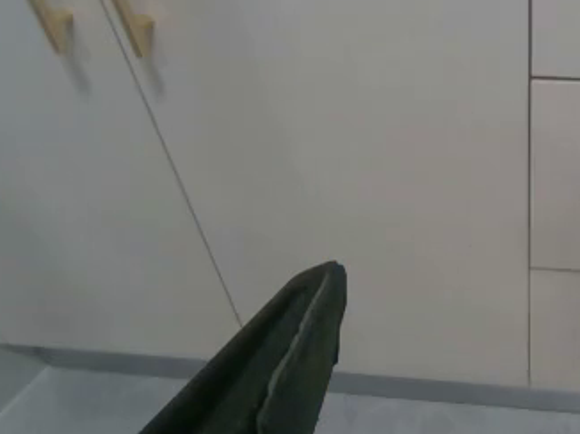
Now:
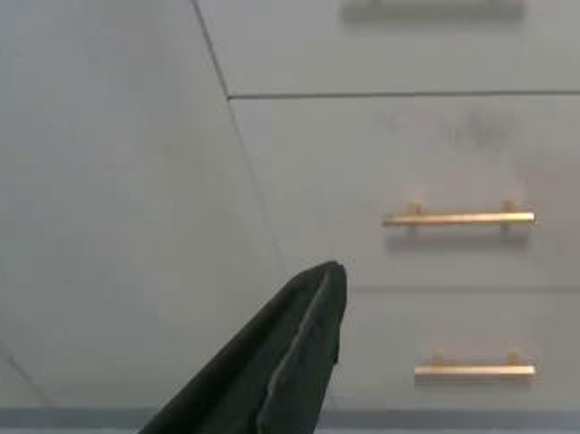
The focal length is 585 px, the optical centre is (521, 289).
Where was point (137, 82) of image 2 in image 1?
[455, 60]
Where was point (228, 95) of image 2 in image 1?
[532, 75]
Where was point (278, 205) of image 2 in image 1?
[543, 185]
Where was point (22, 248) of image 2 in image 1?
[283, 212]
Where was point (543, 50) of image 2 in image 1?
out of view
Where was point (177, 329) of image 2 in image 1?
[397, 301]
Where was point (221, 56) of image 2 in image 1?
[545, 39]
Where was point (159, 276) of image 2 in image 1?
[401, 248]
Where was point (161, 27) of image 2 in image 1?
[498, 9]
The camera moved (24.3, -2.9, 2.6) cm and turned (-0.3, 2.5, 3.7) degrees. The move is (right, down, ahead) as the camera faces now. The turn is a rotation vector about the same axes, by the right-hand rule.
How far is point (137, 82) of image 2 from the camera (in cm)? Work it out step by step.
Same point in image 1: (455, 60)
Lens distortion: small
Without the rotation = (455, 60) rotated by (0.3, -2.5, -3.7) degrees = (414, 61)
Shift in x = 414 - 137 = 277 px
Pixels from centre = 414 - 521 = -107 px
Depth = (focal length · move right - pixels from centre · move ahead) / shift = (585 · 24.3 - (-107) · 2.6) / 277 = (14215.5 - (-278.2)) / 277 = 14493.7 / 277 = 52.3 cm
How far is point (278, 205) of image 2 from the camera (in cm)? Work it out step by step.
Same point in image 1: (543, 185)
Lens distortion: small
Without the rotation = (543, 185) rotated by (0.3, -2.5, -3.7) degrees = (511, 182)
Shift in x = 511 - 278 = 233 px
Pixels from centre = 511 - 521 = -10 px
Depth = (focal length · move right - pixels from centre · move ahead) / shift = (585 · 24.3 - (-10) · 2.6) / 233 = (14215.5 - (-26)) / 233 = 14241.5 / 233 = 61.1 cm
